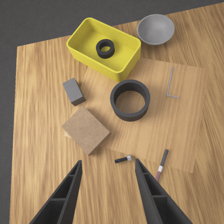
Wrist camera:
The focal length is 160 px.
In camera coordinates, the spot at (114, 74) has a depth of 0.398 metres.
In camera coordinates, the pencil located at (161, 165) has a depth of 0.360 metres.
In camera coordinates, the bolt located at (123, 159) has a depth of 0.370 metres.
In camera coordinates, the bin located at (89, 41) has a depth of 0.482 metres.
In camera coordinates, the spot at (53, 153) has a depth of 0.407 metres.
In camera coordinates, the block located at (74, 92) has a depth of 0.411 metres.
